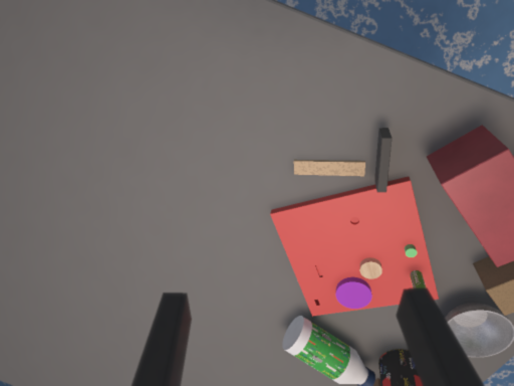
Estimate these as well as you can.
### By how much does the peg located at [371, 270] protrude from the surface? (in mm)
10 millimetres.

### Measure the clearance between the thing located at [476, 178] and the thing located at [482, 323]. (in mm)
97 millimetres.

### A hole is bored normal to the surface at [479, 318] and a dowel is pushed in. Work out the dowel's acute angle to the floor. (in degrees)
89°.

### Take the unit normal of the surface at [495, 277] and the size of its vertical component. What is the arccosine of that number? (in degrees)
90°.

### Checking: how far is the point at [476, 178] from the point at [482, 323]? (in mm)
273 millimetres.

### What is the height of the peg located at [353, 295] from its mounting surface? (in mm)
10 millimetres.

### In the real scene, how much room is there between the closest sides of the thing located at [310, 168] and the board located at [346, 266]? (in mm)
17 millimetres.

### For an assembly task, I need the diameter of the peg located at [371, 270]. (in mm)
28 millimetres.

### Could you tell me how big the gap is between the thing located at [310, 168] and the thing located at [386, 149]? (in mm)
12 millimetres.

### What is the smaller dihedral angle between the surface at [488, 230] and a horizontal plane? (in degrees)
0°.

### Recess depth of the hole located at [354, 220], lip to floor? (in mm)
4 millimetres.

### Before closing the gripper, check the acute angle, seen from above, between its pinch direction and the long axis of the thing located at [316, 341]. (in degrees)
34°.

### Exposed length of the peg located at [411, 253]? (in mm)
10 millimetres.

